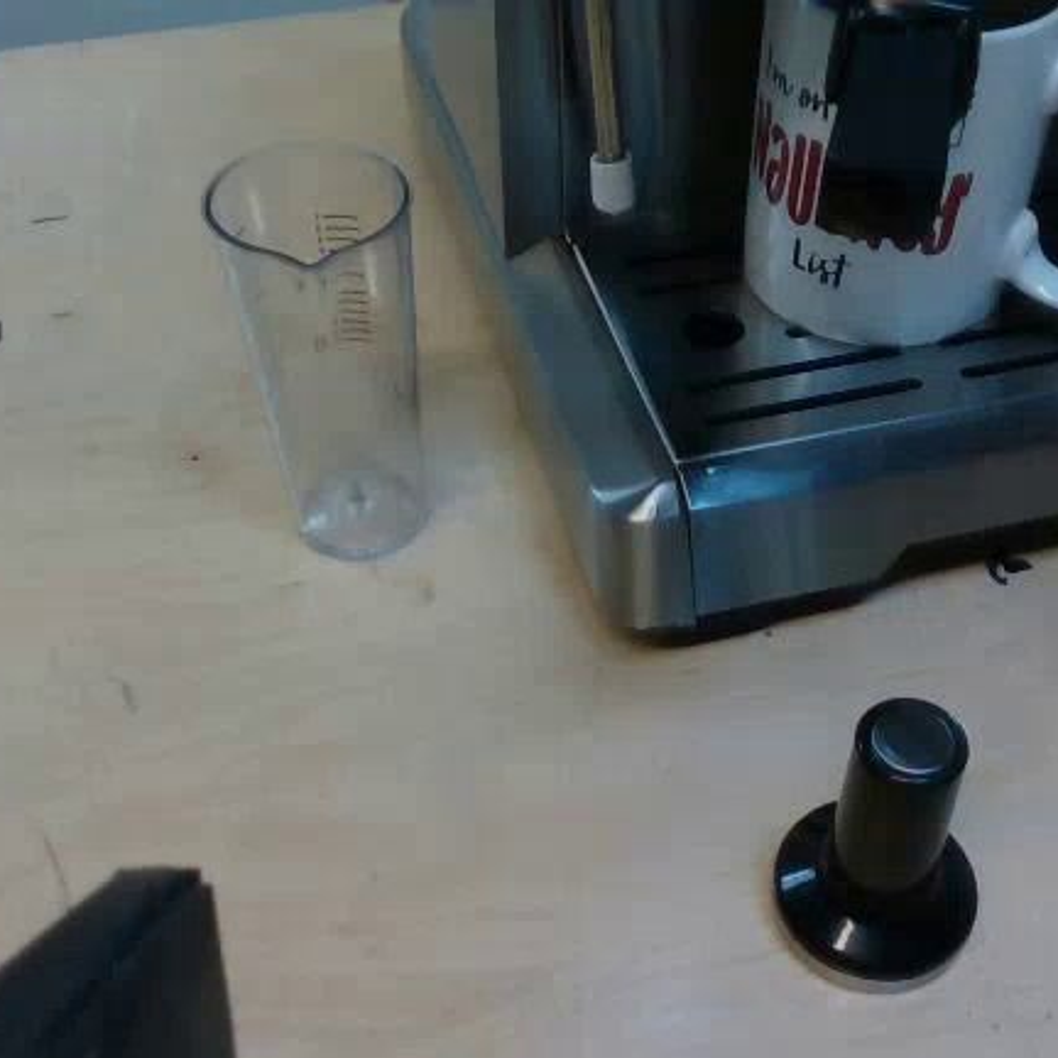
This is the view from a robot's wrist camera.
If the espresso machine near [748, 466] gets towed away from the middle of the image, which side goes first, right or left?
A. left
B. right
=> B. right
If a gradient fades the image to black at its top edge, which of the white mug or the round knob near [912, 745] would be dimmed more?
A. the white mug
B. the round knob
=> A. the white mug
